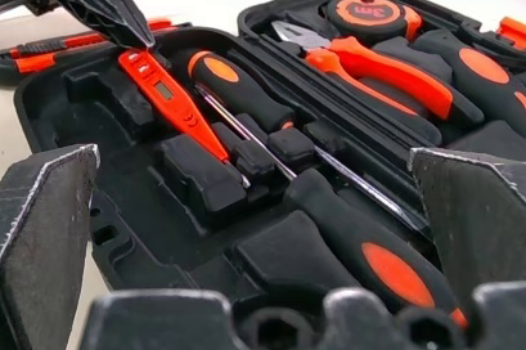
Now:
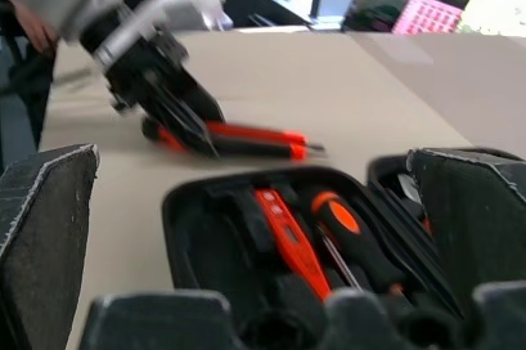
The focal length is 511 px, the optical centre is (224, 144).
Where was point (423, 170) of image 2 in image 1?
on the gripper
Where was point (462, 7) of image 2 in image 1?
out of view
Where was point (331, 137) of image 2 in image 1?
[197, 5]
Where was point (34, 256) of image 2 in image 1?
on the gripper
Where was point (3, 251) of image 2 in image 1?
on the gripper
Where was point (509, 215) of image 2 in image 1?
on the gripper
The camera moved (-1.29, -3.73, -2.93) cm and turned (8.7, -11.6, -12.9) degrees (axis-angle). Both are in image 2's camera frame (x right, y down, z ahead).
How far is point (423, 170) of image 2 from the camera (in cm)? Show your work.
Same point in image 1: it moves with the camera, so can't triangulate
Estimated depth ≈ 10.0 cm
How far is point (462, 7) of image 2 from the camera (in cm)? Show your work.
Same point in image 1: out of view, so can't triangulate
Estimated depth ≈ 93.1 cm
